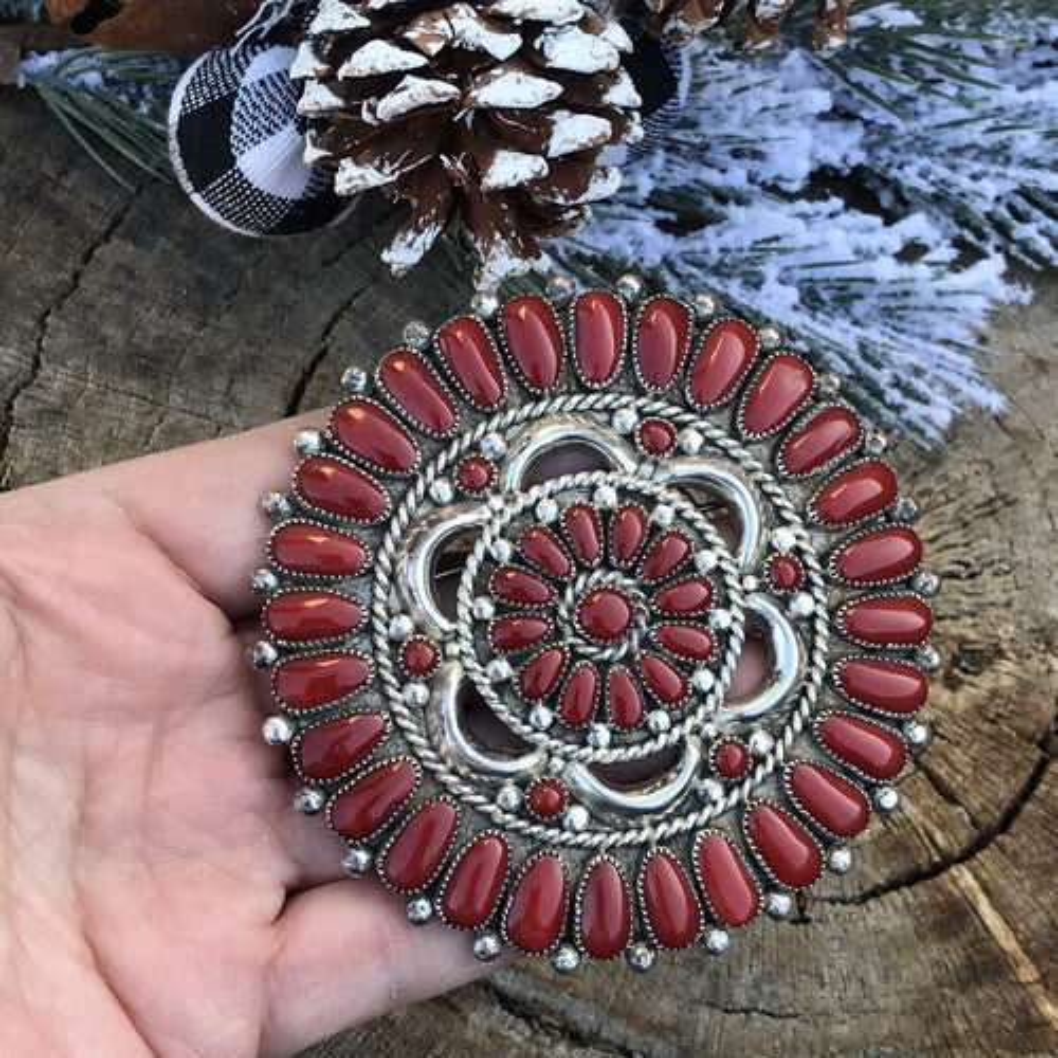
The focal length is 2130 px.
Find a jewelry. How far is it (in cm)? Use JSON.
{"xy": [593, 625], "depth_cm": 29.1}
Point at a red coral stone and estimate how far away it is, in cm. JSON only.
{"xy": [669, 902], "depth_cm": 29.1}
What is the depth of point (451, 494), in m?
0.294
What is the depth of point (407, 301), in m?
0.339
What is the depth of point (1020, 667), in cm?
32.8
